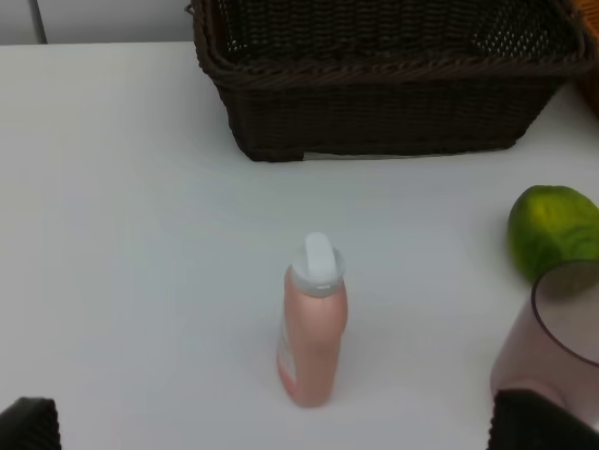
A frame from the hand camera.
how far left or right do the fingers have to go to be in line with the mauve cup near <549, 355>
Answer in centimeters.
Right by 14.5 cm.
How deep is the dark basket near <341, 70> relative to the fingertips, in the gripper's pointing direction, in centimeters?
Roughly 36.2 cm.
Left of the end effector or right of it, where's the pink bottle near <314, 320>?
Right.
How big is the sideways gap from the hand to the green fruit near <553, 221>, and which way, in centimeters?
Right by 19.3 cm.
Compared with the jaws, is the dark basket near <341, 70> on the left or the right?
Right.
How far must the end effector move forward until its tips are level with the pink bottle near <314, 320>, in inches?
Roughly 7.8 in.
